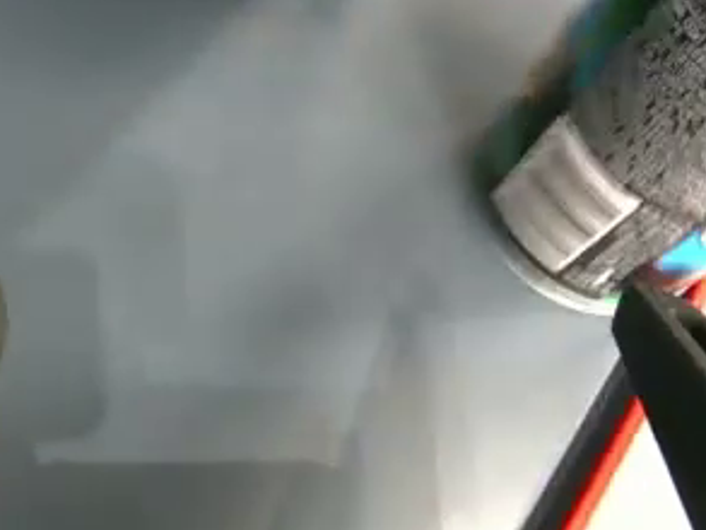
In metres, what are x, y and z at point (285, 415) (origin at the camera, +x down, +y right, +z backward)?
(0.035, -0.016, -0.181)

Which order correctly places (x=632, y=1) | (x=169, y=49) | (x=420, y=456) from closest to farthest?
1. (x=632, y=1)
2. (x=420, y=456)
3. (x=169, y=49)

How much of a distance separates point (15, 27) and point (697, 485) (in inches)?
7.75

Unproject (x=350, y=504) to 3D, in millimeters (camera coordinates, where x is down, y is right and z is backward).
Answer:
(55, -1, -175)

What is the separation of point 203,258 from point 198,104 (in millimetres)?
46

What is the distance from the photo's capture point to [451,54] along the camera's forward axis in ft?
0.784

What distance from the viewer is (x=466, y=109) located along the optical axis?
23.1 cm

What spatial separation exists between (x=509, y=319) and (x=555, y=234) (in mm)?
24

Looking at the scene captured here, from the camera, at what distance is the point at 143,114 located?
209mm

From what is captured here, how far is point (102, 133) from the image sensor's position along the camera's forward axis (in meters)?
0.204

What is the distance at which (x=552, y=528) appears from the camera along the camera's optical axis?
7.30 inches

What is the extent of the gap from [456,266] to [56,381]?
0.341 feet

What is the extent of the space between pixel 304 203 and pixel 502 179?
0.170ft

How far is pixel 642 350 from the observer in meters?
0.125

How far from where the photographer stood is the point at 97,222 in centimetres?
19.3

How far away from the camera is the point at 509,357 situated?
200 mm

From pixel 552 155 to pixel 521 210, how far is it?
2.0 cm

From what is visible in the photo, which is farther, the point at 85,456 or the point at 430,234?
the point at 430,234

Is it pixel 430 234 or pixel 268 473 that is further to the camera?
pixel 430 234

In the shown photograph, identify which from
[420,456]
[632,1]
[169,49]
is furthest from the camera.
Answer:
[169,49]

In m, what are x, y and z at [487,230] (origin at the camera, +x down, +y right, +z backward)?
(-0.009, 0.035, -0.215)

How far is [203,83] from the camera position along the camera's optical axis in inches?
8.55
